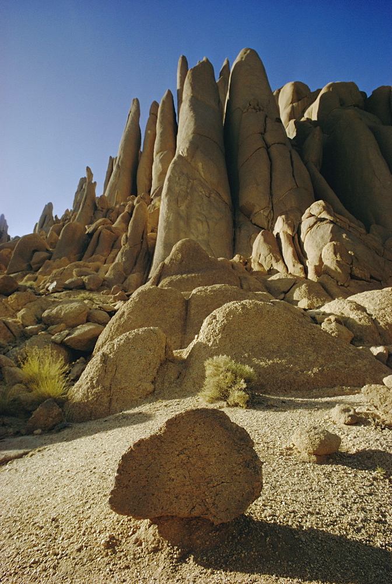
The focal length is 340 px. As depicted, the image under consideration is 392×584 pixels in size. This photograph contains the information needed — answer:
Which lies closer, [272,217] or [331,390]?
[331,390]

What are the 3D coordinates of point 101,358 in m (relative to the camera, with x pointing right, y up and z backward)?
(-1.60, -1.13, -5.72)

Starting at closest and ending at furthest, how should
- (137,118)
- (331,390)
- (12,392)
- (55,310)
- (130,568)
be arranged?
(130,568) < (331,390) < (12,392) < (55,310) < (137,118)

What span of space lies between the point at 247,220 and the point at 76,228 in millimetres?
12156

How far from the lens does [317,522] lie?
218 cm

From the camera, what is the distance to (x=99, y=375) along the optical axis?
5.50 metres

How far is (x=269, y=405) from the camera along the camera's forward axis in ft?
13.6

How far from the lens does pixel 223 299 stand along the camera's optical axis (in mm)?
7523

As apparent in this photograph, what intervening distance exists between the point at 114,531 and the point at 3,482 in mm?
1655

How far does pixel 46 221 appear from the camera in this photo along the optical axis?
178 ft

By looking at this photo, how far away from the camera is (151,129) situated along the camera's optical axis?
123 ft

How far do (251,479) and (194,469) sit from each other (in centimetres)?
39

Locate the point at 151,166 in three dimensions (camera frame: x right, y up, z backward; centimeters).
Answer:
(-472, 1324, -3578)

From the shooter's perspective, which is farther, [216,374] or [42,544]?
[216,374]

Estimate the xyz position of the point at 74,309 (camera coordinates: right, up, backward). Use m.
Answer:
(-3.48, -0.51, -9.69)

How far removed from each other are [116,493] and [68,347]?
693 cm

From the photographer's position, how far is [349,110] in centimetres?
2395

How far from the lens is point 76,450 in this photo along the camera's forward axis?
145 inches

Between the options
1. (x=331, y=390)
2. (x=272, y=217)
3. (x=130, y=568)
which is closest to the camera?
(x=130, y=568)

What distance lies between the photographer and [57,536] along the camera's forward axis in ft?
7.70

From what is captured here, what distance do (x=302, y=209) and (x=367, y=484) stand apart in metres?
18.3

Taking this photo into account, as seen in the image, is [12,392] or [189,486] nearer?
[189,486]

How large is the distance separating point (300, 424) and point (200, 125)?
23.7 meters
